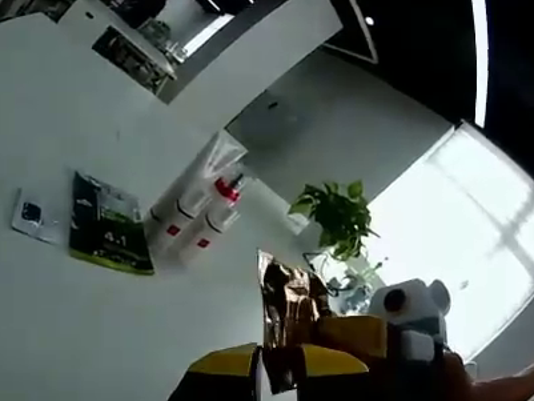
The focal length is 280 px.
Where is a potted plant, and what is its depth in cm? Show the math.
Pixel: (338, 217)
Endpoints: (321, 184), (343, 260)
Span in the image = sqrt((343 - 321)^2 + (260 - 184)^2) = 79 px
Physical span: about 33.9 cm
Depth = focal length * physical span / span in the image = 280 * 33.9 / 79 = 120.2 cm
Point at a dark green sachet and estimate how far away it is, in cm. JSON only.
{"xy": [111, 225], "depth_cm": 31.3}
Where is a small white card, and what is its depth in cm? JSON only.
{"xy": [33, 215], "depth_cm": 21.1}
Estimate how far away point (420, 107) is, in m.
2.60
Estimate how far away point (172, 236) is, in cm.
35.0
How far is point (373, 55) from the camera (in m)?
2.82
